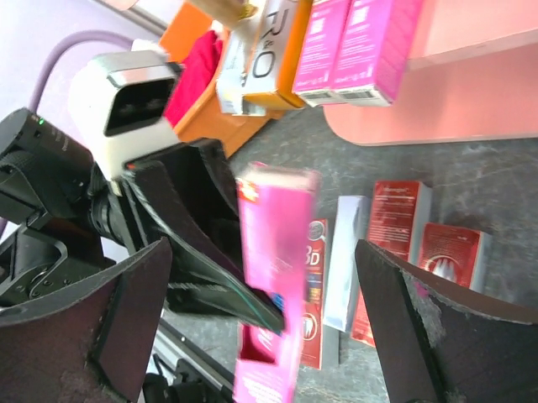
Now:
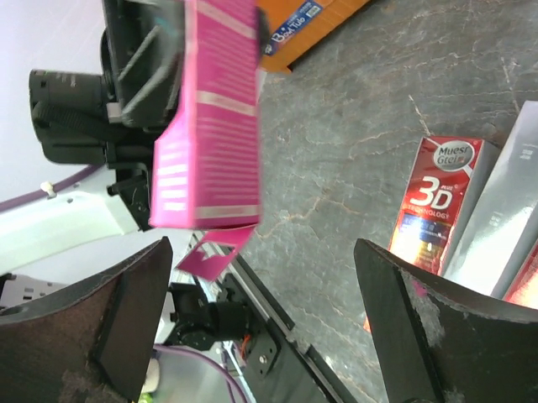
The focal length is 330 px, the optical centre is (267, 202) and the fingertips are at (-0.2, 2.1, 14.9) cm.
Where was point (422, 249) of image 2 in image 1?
[311, 293]
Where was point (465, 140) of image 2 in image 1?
[318, 220]
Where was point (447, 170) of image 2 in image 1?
[313, 239]
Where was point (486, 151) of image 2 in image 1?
[329, 225]
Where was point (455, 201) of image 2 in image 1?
[320, 258]
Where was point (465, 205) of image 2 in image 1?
[325, 259]
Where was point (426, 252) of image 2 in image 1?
[313, 294]
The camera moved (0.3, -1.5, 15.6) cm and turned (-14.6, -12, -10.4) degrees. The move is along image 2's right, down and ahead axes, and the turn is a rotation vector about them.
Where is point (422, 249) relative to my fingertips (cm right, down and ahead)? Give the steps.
In image 1: (311, 293)
Lens distortion: small
Corrected for the turn = (311, 293) rotated by (14.6, 12, 10.4) degrees = (371, 222)
Disparity in x = 371 - 422 = -51 px
Pixels from centre = 371 - 267 = 104 px
Depth = (focal length * move right - pixels from centre * move ahead) / disparity = (330 * 0.3 - 104 * 15.6) / (-51) = (99 - 1622.4) / (-51) = -1523.4 / (-51) = 29.9 cm
Right of the camera = (x - centre x) * depth / focal length = (422 - 267) * 29.9 / 330 = 14.0 cm
Down from the camera = (y - centre y) * depth / focal length = (249 - 202) * 29.9 / 330 = 4.3 cm
From the fingertips = (right, down, depth) - fingertips = (14.0, 4.3, 29.9) - (-0.2, 2.1, 14.9) = (14.2, 2.2, 15.0) cm
Between the fingers? no
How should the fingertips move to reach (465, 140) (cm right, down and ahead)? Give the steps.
In image 1: (318, 220)
Lens distortion: small
Corrected for the turn = (318, 220) rotated by (14.6, 12, 10.4) degrees = (397, 150)
Disparity in x = 397 - 465 = -68 px
Pixels from centre = 397 - 267 = 130 px
Depth = (focal length * move right - pixels from centre * move ahead) / disparity = (330 * 0.3 - 130 * 15.6) / (-68) = (99 - 2028) / (-68) = -1929 / (-68) = 28.4 cm
Right of the camera: about 17.3 cm
Down from the camera: about -5.4 cm
From the fingertips = (right, down, depth) - fingertips = (17.3, -5.4, 28.4) - (-0.2, 2.1, 14.9) = (17.5, -7.5, 13.5) cm
Between the fingers? no
